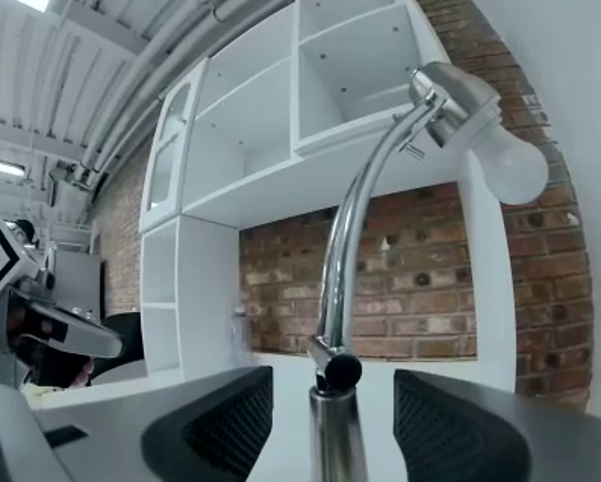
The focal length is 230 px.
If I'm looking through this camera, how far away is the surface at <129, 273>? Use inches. 65.4 inches
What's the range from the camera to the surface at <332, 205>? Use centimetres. 63.3 centimetres
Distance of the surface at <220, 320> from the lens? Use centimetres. 67.3 centimetres
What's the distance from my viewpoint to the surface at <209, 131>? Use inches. 29.0 inches
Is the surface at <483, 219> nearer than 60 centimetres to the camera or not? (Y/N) Y
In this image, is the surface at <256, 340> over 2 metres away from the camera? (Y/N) N
